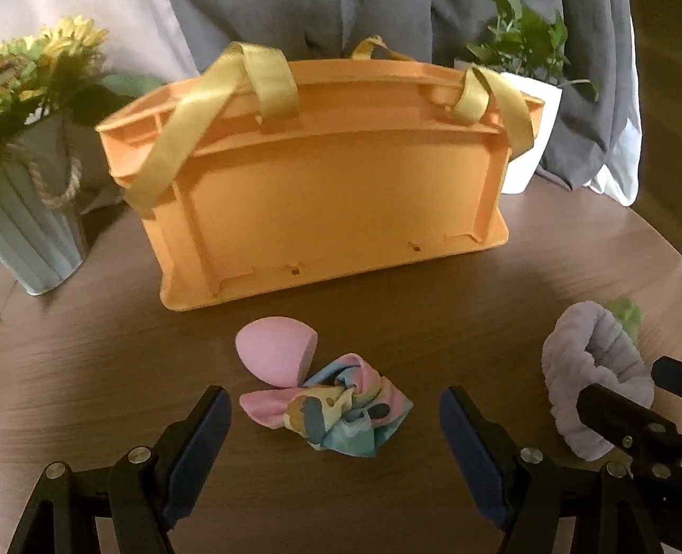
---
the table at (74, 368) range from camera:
0.17 metres.
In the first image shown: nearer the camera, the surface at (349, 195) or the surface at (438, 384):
The surface at (438, 384).
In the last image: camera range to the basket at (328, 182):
0.19 metres.
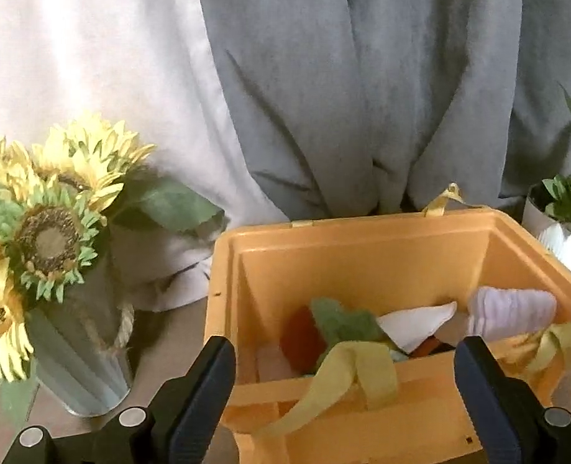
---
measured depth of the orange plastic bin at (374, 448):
0.25 metres.
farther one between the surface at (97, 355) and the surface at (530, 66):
The surface at (530, 66).
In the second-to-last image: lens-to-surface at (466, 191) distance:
0.23 metres.
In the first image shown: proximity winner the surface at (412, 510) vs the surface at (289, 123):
The surface at (412, 510).
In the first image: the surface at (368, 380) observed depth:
0.14 metres.
